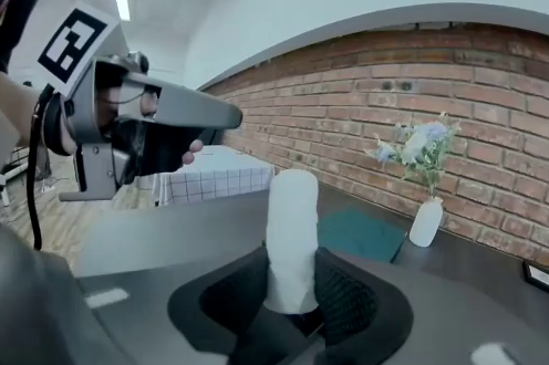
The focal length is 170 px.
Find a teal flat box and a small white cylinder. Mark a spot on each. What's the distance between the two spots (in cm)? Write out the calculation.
Teal flat box: at (362, 232), depth ~ 27.0 cm
Small white cylinder: at (292, 223), depth ~ 10.0 cm
Offset across the image ~ 14.9 cm
Depth offset = 27.0 - 10.0 = 17.0 cm
Total distance = sqrt(offset across the image**2 + depth offset**2) = sqrt(14.9**2 + 17.0**2) = 22.6 cm
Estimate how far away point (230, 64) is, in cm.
113.1
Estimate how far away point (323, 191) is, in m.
0.639
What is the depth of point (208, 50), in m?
1.612
